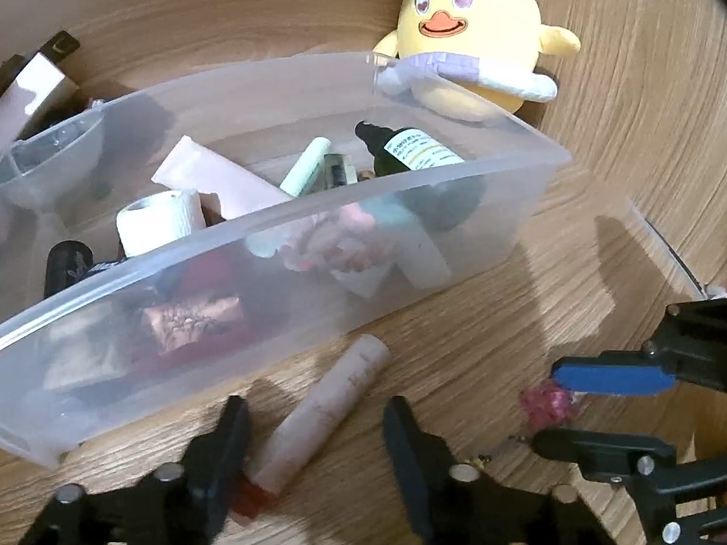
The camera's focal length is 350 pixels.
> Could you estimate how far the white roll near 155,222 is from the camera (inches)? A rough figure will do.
Roughly 5 in.
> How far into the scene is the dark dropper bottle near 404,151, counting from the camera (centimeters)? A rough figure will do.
Roughly 17 cm.
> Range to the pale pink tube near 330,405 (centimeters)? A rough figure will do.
Roughly 12 cm.
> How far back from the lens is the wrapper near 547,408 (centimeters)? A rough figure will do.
Roughly 12 cm.
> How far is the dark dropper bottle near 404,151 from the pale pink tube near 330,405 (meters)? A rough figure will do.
Roughly 0.14 m.
